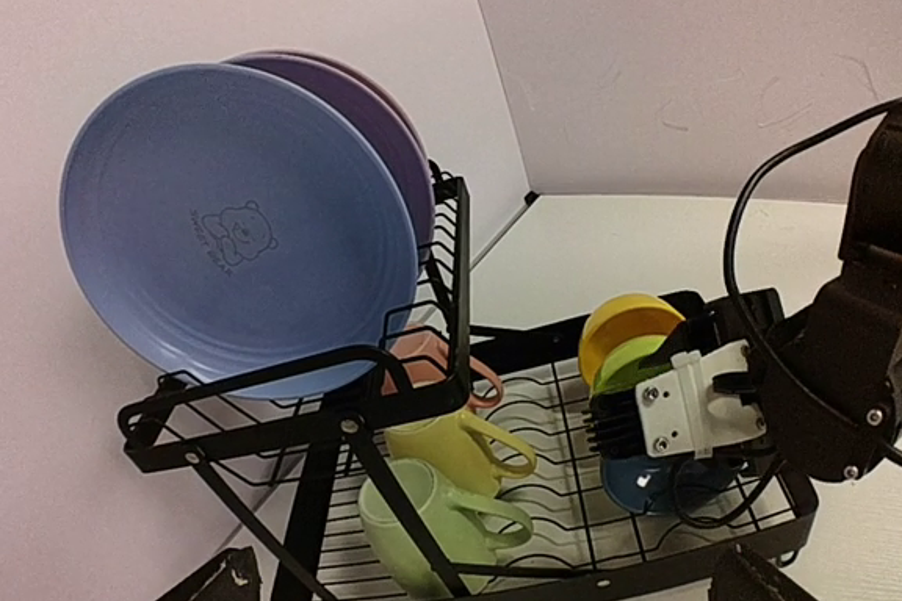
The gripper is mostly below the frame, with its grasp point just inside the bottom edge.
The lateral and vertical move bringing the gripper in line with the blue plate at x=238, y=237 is thirteen centimetres to the left and one centimetre up.
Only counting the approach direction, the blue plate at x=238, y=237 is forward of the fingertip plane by nineteen centimetres.
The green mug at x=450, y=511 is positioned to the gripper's left.
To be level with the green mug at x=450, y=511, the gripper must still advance nineteen centimetres.
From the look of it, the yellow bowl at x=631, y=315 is forty-five centimetres from the camera.
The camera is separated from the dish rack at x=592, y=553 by thirty-eight centimetres.
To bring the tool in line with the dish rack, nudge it right.
